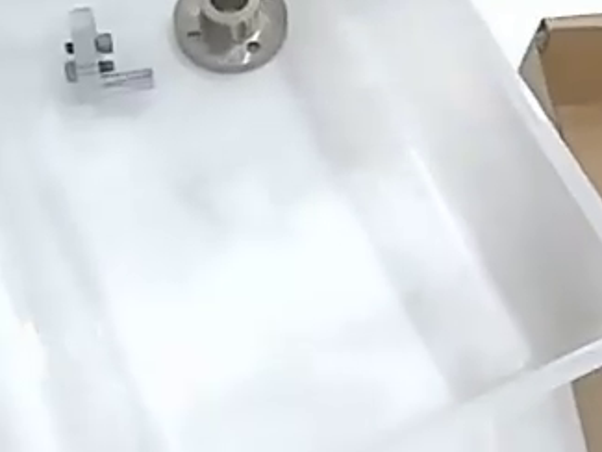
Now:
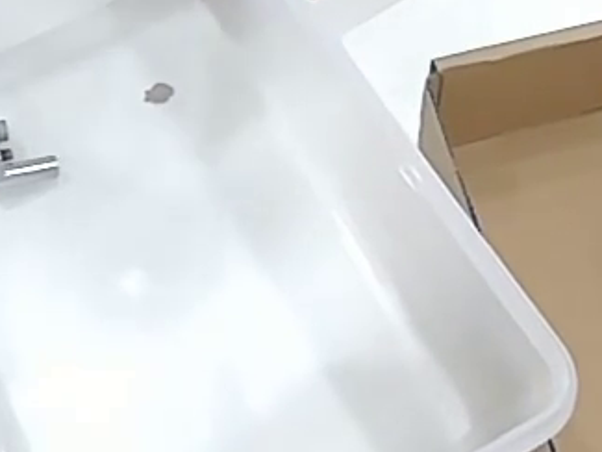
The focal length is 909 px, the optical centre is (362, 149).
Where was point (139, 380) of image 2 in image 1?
[226, 280]
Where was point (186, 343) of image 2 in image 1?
[271, 252]
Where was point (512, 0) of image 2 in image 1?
out of view
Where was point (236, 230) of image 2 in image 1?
[326, 158]
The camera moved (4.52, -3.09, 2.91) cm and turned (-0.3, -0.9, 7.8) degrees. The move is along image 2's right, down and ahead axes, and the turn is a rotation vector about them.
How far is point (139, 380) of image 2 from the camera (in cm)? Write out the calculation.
Same point in image 1: (226, 280)
Lens distortion: small
Corrected for the turn = (226, 280) rotated by (0.3, 0.9, -7.8) degrees = (259, 291)
Disparity in x = 259 - 139 = 120 px
Pixels from centre = 259 - 362 = -103 px
Depth = (focal length × move right - pixels from centre × move ahead) / disparity = (909 × 4.52 - (-103) × 2.91) / 120 = (4108.68 - (-299.73)) / 120 = 4408.41 / 120 = 36.7 cm
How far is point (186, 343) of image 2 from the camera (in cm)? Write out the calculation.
Same point in image 1: (271, 252)
Lens distortion: small
Corrected for the turn = (271, 252) rotated by (0.3, 0.9, -7.8) degrees = (300, 257)
Disparity in x = 300 - 186 = 114 px
Pixels from centre = 300 - 362 = -62 px
Depth = (focal length × move right - pixels from centre × move ahead) / disparity = (909 × 4.52 - (-62) × 2.91) / 114 = (4108.68 - (-180.42)) / 114 = 4289.1 / 114 = 37.6 cm
